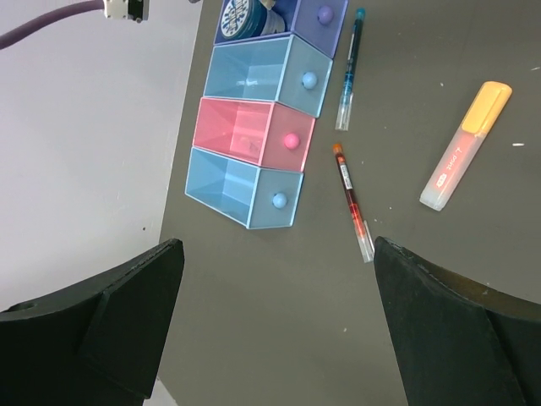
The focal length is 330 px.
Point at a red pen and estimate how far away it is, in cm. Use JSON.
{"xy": [361, 227], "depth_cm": 36.1}
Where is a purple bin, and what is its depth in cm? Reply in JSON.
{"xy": [316, 20], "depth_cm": 37.8}
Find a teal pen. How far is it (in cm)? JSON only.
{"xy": [347, 99], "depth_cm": 38.8}
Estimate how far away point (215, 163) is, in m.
0.527
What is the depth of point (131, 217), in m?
0.661
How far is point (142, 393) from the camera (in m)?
0.108
